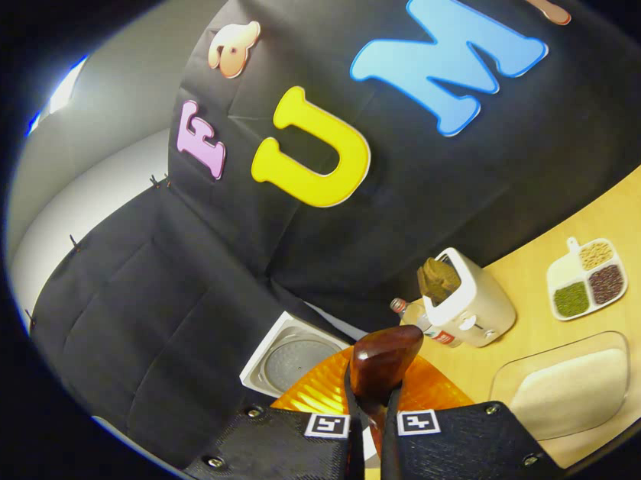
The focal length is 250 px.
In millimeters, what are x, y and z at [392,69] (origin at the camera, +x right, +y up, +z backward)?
(121, 395, -367)

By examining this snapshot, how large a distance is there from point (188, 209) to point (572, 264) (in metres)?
1.186

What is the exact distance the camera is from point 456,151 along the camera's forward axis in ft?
1.383

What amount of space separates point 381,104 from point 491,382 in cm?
70.2

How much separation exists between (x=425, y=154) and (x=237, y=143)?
1.778ft

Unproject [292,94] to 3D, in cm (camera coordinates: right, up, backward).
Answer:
(-8.8, 40.2, -50.2)

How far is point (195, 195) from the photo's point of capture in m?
0.860

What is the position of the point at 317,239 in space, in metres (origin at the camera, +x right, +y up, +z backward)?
(-0.010, 0.003, -0.768)

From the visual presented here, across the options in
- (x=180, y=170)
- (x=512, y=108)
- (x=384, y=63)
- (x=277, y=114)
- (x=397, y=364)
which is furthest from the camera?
(x=180, y=170)

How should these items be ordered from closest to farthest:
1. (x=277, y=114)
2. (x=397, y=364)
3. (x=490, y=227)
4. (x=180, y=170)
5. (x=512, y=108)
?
1. (x=397, y=364)
2. (x=512, y=108)
3. (x=490, y=227)
4. (x=277, y=114)
5. (x=180, y=170)

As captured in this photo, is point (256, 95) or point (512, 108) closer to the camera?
point (512, 108)

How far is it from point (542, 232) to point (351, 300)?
697 millimetres

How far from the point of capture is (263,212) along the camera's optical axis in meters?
0.785

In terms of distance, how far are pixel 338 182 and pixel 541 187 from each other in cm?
49.4

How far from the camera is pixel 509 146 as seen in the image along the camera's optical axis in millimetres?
349

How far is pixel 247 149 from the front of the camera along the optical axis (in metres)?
0.671

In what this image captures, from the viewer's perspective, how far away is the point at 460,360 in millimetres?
450

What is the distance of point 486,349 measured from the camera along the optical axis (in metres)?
0.401

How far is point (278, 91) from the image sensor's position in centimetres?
51.1

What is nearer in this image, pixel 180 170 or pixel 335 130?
pixel 335 130

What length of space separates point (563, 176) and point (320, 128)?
57.9 cm

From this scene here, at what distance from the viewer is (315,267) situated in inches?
33.36

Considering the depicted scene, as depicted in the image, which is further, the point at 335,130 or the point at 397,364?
the point at 335,130
